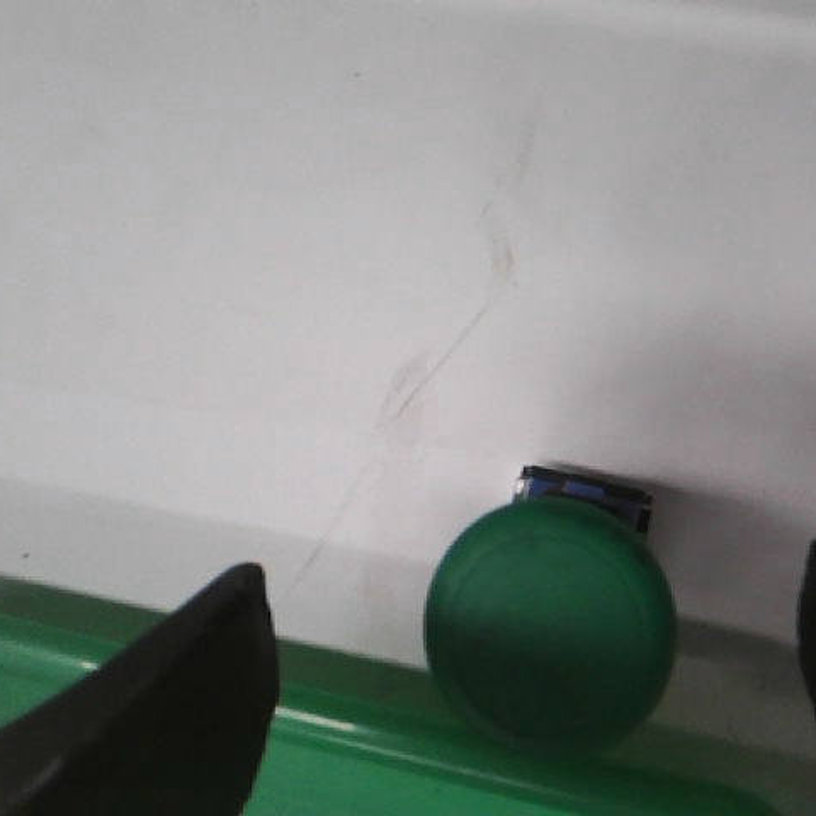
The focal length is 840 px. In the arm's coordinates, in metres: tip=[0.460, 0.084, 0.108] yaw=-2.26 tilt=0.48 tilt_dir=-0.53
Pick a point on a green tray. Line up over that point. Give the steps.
Green tray: pixel (366, 740)
Spot straight below the gripper: (555, 607)
Offset right in the image: about -0.044 m
Offset up in the image: about -0.033 m
Image right, in the arm's axes = (cos(yaw), sin(yaw)) = (cos(-2.26), sin(-2.26)) = (-0.636, -0.772)
Image up, in the arm's axes = (-sin(yaw), cos(yaw)) = (0.772, -0.636)
Move = offset right * image right + offset up * image up = -0.044 * (-0.636, -0.772) + (-0.033) * (0.772, -0.636) = (0.003, 0.055) m
New position = tip + move = (0.460, 0.084) + (0.003, 0.055) = (0.463, 0.139) m
Distance to move = sqrt(0.003^2 + 0.055^2) = 0.055 m
Lined up to begin with (within 0.02 m)? 0.055 >= 0.02, so no
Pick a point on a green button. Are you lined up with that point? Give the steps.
Green button: pixel (551, 619)
Spot straight below the gripper: (555, 607)
Offset right in the image: about -0.001 m
Offset up in the image: about -0.002 m
Image right, in the arm's axes = (cos(yaw), sin(yaw)) = (cos(-2.26), sin(-2.26)) = (-0.636, -0.772)
Image up, in the arm's axes = (-sin(yaw), cos(yaw)) = (0.772, -0.636)
Move = offset right * image right + offset up * image up = -0.001 * (-0.636, -0.772) + (-0.002) * (0.772, -0.636) = (-0.001, 0.002) m
New position = tip + move = (0.460, 0.084) + (-0.001, 0.002) = (0.459, 0.086) m
Distance to move = sqrt((-0.001)^2 + 0.002^2) = 0.002 m
Lined up (within 0.02 m)? 0.002 < 0.02, so yes
